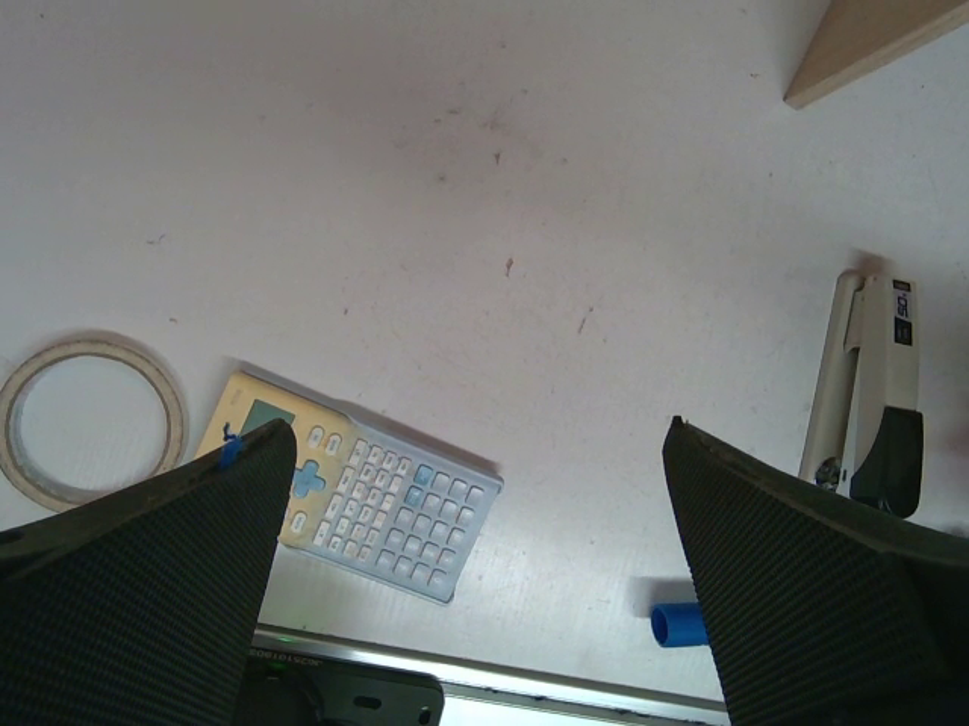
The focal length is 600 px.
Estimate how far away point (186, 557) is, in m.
0.095
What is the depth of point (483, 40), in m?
0.338
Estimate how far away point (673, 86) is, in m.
0.359
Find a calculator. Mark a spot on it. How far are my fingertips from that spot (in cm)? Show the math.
Where the fingertips would meet: pixel (477, 433), depth ≈ 14.9 cm
Calculator: pixel (385, 507), depth ≈ 33.0 cm
Ahead = object depth - fingertip depth = 33.0 - 14.9 = 18.1 cm
Right of the fingertips ≈ -5.3 cm
Down from the fingertips ≈ 6.3 cm
Distance = √(ahead² + right² + down²) = √(18.1² + (-5.3)² + 6.3²) = 19.9 cm
